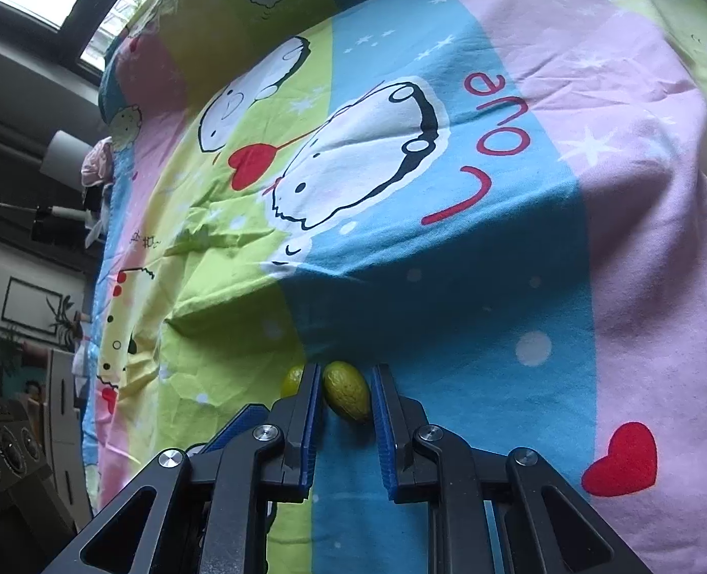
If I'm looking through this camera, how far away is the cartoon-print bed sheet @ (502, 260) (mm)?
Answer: about 95 millimeters
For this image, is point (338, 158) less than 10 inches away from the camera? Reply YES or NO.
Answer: YES
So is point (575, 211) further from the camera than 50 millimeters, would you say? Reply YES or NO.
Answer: YES
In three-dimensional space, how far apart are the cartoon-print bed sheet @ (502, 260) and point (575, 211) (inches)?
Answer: about 1.2 inches
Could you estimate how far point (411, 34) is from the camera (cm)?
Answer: about 17.2 centimeters
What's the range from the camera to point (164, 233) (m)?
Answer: about 0.279 meters
